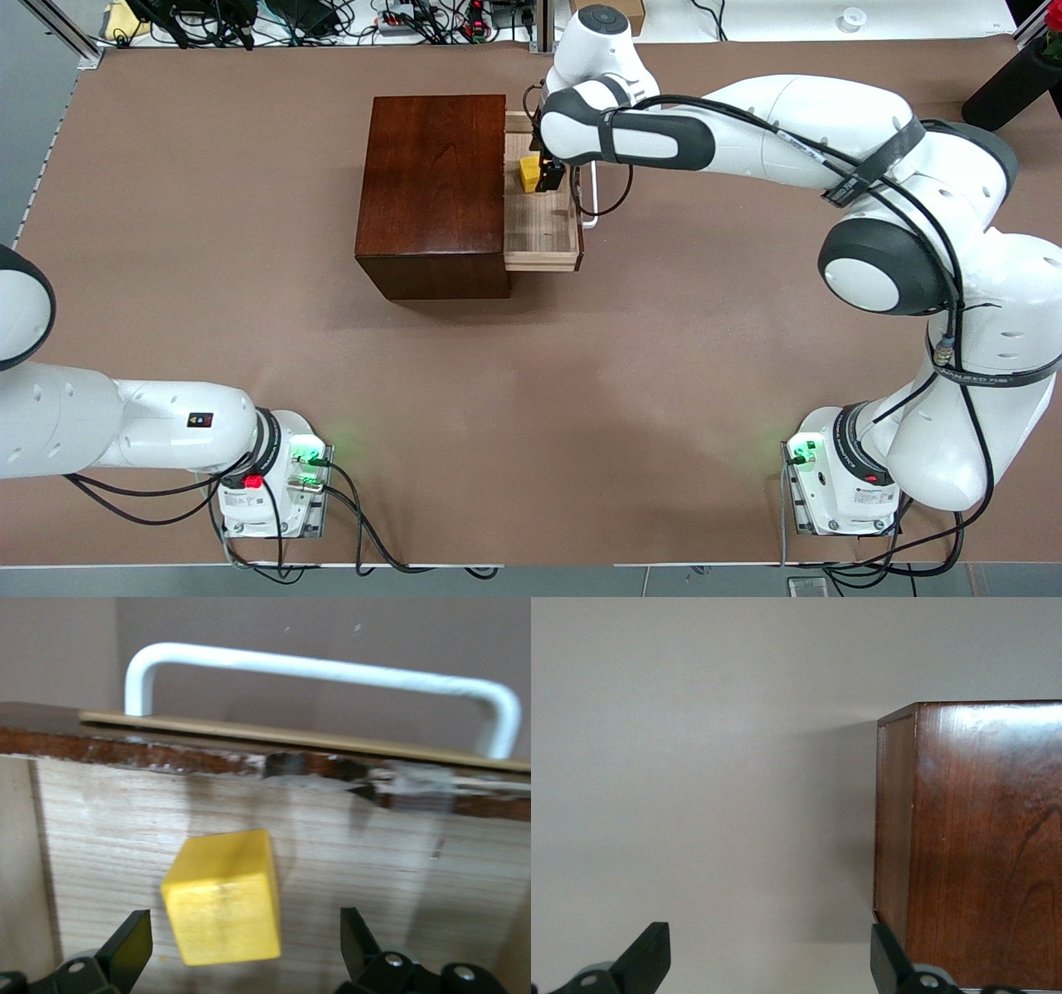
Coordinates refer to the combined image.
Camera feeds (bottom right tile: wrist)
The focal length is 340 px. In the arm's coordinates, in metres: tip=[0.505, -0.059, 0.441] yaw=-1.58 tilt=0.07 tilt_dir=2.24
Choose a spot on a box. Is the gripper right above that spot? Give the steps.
Box: pixel (982, 844)
Going straight down, the gripper lands at: (800, 813)
Offset right in the image ≈ 0.215 m
Offset up in the image ≈ -0.008 m
Image right, in the arm's axes = (cos(yaw), sin(yaw)) = (cos(-1.58), sin(-1.58)) = (-0.009, -1.000)
Image up, in the arm's axes = (-sin(yaw), cos(yaw)) = (1.000, -0.009)
Move = offset right × image right + offset up × image up = 0.215 × (-0.009, -1.000) + (-0.008) × (1.000, -0.009) = (-0.010, -0.215) m
New position = tip + move = (0.505, -0.059) + (-0.010, -0.215) = (0.495, -0.274) m
Distance to move = √((-0.010)² + (-0.215)²) = 0.215 m
Lined up (within 0.02 m)? 0.215 ≥ 0.02, so no
